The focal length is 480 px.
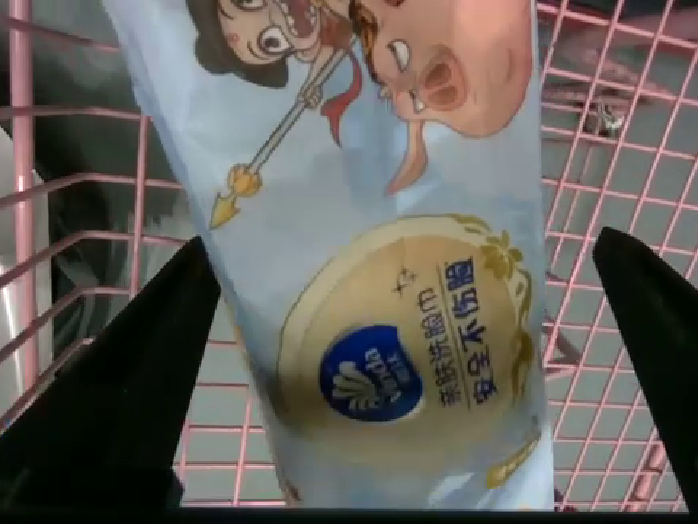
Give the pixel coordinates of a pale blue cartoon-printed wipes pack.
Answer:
[388, 291]

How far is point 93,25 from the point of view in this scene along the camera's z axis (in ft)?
2.153

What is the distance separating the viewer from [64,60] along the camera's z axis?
0.684m

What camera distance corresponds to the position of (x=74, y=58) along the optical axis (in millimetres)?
687

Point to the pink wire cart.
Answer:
[663, 131]

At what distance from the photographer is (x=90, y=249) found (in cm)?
68.0
